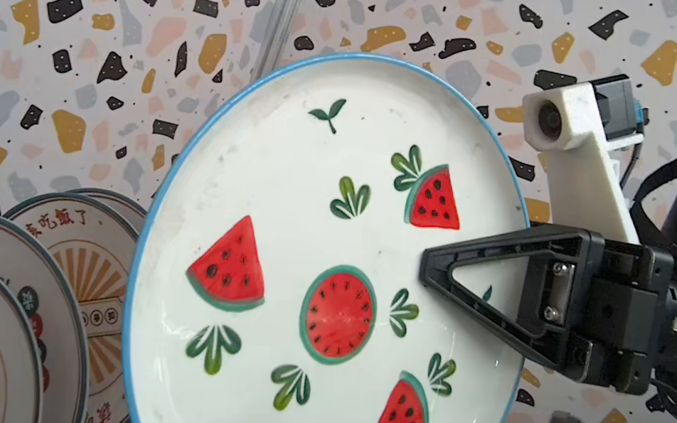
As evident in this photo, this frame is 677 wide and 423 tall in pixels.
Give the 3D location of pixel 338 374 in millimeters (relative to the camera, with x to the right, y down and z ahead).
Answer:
(-1, 69, 224)

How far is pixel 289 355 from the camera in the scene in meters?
0.212

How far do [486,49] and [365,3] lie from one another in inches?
8.47

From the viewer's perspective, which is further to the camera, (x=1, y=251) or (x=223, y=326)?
(x=1, y=251)

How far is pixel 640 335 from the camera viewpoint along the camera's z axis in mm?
231

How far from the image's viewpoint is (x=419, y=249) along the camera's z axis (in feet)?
0.797

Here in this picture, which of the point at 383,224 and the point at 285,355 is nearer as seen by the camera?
the point at 285,355

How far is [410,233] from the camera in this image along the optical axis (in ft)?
0.785

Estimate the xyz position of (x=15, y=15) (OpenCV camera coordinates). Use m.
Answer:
(-0.343, -0.194, 0.473)

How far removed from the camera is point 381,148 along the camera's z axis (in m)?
0.226

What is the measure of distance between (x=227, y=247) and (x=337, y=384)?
8.0 cm

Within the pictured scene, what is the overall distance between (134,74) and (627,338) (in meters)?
0.622

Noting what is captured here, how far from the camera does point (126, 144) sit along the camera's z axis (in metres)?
0.675

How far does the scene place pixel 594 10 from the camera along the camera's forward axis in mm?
693

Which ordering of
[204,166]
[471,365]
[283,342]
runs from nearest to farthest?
[204,166] → [283,342] → [471,365]

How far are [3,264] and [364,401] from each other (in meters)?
0.251

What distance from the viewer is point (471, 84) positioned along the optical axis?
0.755m

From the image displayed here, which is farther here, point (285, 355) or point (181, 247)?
point (285, 355)

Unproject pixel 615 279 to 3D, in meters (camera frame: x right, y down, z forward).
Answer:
(0.133, 0.030, 0.243)

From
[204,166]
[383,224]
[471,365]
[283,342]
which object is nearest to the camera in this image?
[204,166]

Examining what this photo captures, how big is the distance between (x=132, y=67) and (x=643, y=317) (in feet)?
2.034

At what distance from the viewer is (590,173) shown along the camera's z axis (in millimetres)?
261
